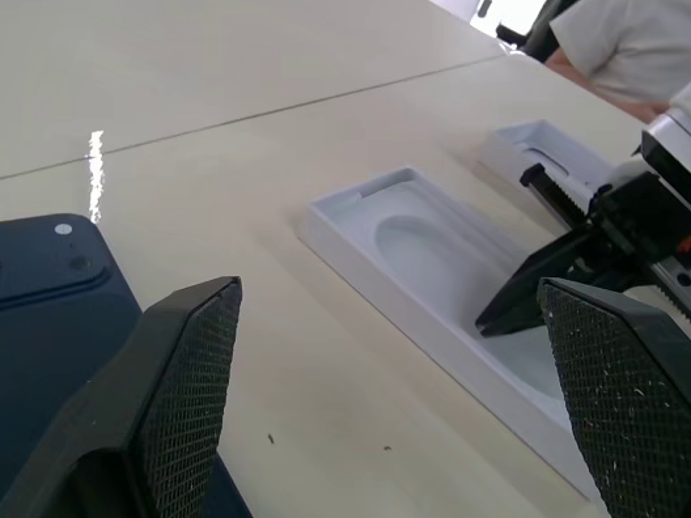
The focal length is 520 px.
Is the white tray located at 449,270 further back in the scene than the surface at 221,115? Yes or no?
no

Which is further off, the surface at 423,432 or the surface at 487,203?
The surface at 487,203, I'd say.

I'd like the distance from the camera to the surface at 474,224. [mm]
Roughly 297 mm from the viewpoint.

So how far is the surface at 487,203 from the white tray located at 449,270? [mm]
Just about 100 mm.

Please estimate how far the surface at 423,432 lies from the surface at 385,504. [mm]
That's roughly 34 mm.

